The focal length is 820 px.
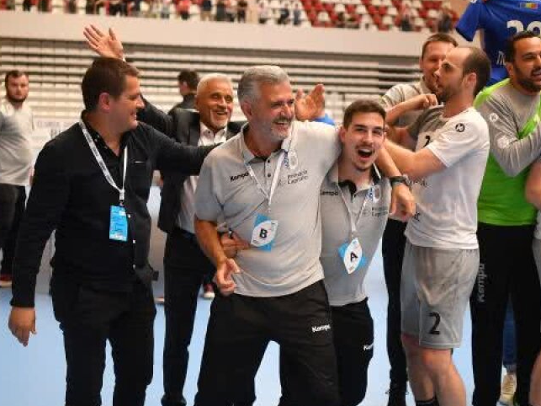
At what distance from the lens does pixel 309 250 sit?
124 inches

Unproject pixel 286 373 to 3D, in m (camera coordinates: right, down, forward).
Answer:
(0.06, 0.68, 3.25)

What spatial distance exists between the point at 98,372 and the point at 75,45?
21.6 metres

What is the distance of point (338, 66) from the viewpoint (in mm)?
24533

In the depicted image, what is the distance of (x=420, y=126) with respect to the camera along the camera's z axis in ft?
12.5

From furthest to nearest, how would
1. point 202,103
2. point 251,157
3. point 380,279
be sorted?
point 380,279
point 202,103
point 251,157

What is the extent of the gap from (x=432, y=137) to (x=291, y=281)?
3.34ft

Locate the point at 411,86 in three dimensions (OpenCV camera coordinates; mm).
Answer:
(805, -664, 4618)

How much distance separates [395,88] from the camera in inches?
185

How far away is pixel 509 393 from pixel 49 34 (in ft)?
68.4

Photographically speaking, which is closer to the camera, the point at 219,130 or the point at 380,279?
the point at 219,130

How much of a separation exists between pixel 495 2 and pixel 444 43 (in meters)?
0.83

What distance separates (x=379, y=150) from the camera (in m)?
3.17

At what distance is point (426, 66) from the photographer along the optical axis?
14.3 ft

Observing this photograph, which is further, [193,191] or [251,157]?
[193,191]

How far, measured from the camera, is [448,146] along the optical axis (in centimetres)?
332

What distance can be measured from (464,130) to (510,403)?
1.90m

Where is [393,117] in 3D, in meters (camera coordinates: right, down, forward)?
(0.59, -0.41, 3.88)

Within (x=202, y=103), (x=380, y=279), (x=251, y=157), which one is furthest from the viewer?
(x=380, y=279)

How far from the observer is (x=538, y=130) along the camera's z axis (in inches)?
138

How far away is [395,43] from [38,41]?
10299mm

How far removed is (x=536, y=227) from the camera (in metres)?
3.76
